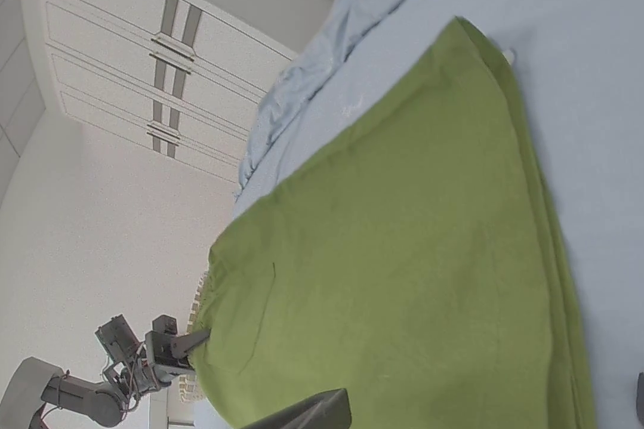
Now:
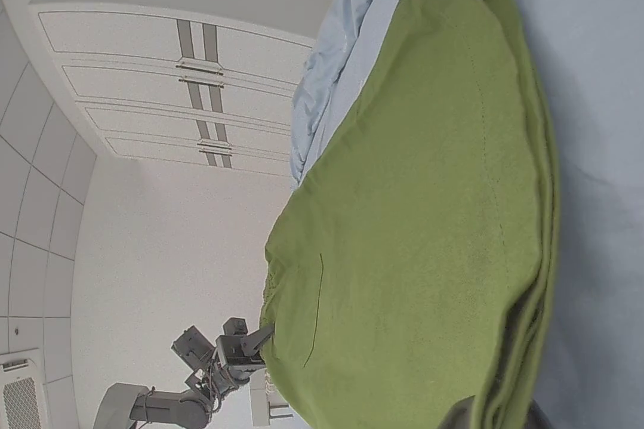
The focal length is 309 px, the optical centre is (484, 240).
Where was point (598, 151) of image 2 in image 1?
[569, 209]
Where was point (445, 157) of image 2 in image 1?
[441, 194]
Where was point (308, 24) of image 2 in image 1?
[291, 34]
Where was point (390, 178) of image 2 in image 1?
[377, 202]
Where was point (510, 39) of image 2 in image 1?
[513, 115]
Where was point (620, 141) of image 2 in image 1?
[585, 205]
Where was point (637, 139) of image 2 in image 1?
[597, 205]
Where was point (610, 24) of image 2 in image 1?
[589, 122]
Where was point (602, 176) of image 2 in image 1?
[570, 227]
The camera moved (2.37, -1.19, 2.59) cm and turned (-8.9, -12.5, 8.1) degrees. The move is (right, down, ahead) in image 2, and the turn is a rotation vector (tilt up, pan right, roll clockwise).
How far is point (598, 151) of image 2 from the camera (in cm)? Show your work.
Same point in image 1: (569, 209)
Lens distortion: small
With the camera's turn undone = (569, 209) rotated by (8.9, 12.5, -8.1) degrees = (642, 136)
Shift in x = 642 − 598 = 44 px
Pixels from centre = 642 − 484 = 158 px
Depth = (focal length × move right − pixels from centre × move ahead) / shift = (309 × 2.37 − 158 × 2.59) / 44 = (732.33 − 409.22) / 44 = 323.11 / 44 = 7.3 cm
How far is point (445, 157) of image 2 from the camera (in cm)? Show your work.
Same point in image 1: (441, 194)
Lens distortion: small
With the camera's turn undone = (441, 194) rotated by (8.9, 12.5, -8.1) degrees = (499, 146)
Shift in x = 499 − 445 = 54 px
Pixels from centre = 499 − 484 = 15 px
Depth = (focal length × move right − pixels from centre × move ahead) / shift = (309 × 2.37 − 15 × 2.59) / 54 = (732.33 − 38.85) / 54 = 693.48 / 54 = 12.8 cm
